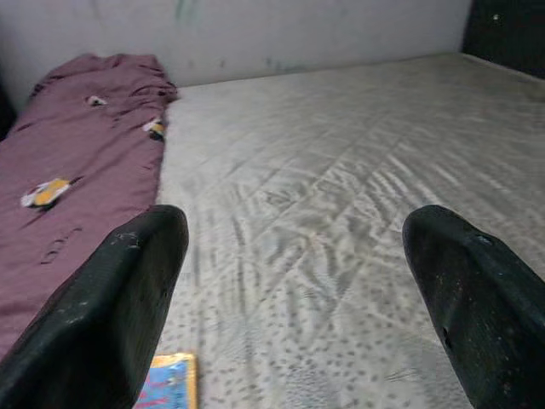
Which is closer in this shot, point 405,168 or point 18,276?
point 18,276

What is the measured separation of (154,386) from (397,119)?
34.29 inches

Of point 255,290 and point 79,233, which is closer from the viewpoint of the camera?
point 255,290

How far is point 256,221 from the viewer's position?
643 millimetres

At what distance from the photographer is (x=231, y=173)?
0.789 metres

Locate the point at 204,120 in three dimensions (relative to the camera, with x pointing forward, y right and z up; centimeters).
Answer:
(104.6, -20.9, 25.0)

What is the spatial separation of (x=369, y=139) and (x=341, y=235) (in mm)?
379

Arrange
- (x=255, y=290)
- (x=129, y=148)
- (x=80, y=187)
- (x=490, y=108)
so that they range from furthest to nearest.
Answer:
(x=490, y=108) > (x=129, y=148) > (x=80, y=187) > (x=255, y=290)

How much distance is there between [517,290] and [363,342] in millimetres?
411

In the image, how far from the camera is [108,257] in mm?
68

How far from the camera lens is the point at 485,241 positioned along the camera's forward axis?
74mm

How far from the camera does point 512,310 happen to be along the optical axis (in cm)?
6.1

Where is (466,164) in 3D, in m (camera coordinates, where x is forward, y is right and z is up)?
(0.758, 0.423, 0.085)

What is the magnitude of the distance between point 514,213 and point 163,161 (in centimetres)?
75.3

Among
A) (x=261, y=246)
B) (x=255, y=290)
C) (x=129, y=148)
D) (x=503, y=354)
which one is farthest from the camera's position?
(x=129, y=148)

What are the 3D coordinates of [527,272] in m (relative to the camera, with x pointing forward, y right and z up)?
(0.065, 0.048, -0.013)

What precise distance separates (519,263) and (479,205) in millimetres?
661

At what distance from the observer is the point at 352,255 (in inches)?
21.95

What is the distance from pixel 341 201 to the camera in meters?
0.674

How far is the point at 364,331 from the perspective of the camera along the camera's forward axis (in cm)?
44.8

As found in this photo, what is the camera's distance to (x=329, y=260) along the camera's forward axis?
1.812ft

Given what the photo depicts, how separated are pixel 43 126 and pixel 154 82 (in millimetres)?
367

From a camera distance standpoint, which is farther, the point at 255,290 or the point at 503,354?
the point at 255,290
